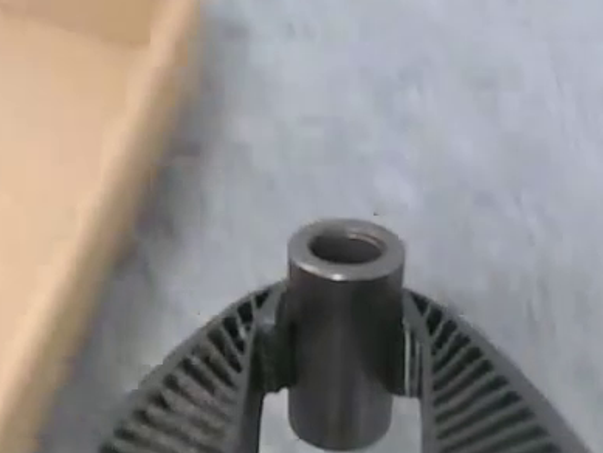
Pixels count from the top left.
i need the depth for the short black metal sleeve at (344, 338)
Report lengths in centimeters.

11.2 centimeters

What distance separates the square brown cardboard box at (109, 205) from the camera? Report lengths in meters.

0.185 meters

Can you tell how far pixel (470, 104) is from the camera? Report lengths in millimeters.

267 millimeters

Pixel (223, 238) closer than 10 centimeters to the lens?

no

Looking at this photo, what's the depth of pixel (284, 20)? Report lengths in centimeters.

27.5 centimeters

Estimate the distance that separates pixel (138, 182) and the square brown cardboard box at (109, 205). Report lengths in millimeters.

28 millimeters

